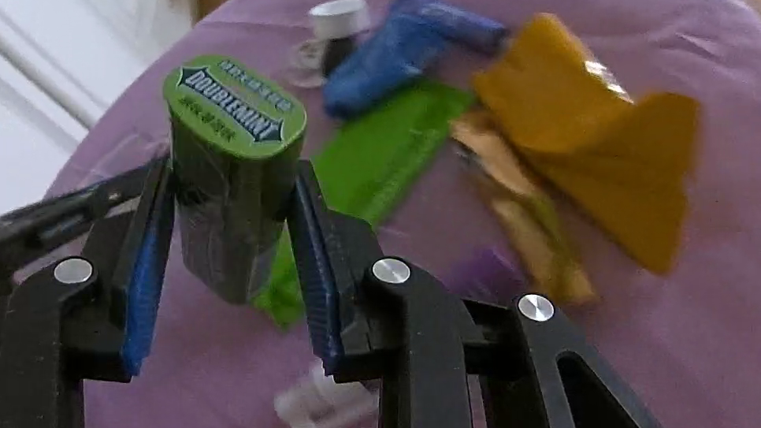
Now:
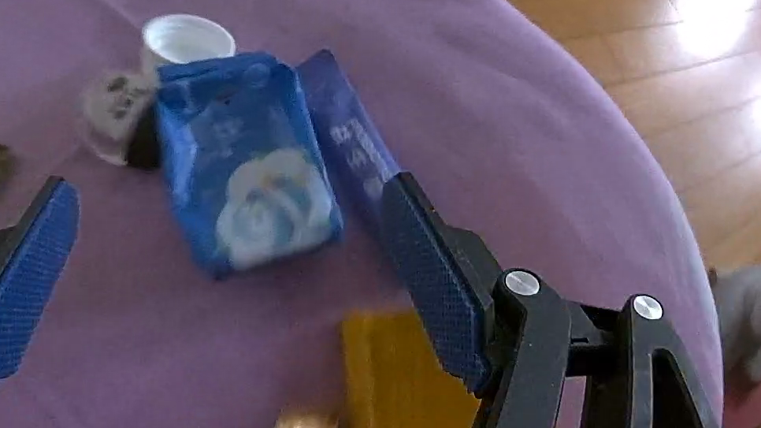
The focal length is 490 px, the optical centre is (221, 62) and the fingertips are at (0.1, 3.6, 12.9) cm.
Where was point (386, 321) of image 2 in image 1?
[492, 69]
